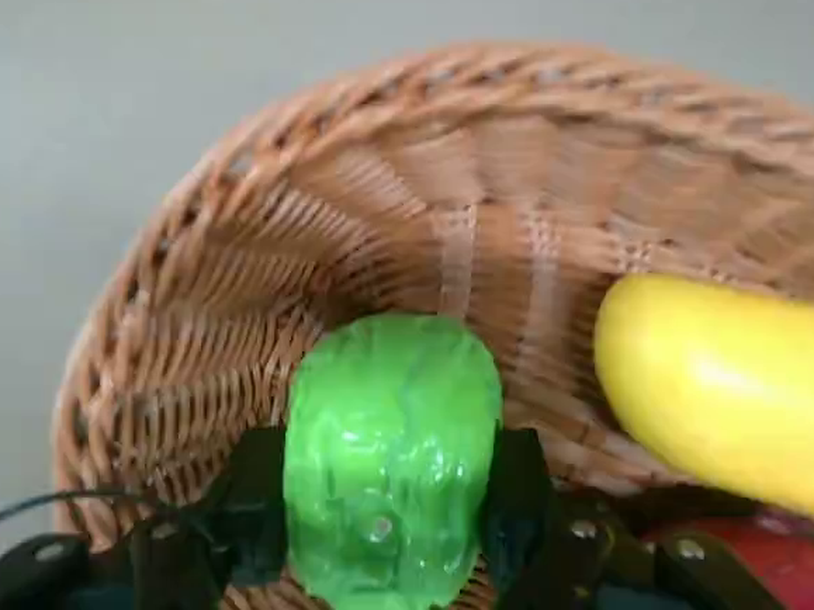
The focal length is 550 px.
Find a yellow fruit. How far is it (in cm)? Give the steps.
Position in the image: (745, 388)
Edge pixels: (724, 487), (759, 295)
Size in pixels = √((759 - 724)² + (487 - 295)²) = 195 px
True size ≈ 5.7 cm
Distance = focal length × true size / size in pixels = 550 × 5.7 / 195 = 16.1 cm
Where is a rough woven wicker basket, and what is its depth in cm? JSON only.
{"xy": [480, 184], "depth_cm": 17.9}
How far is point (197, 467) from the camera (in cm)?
18.1
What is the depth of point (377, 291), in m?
0.199
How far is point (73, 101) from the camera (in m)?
0.205
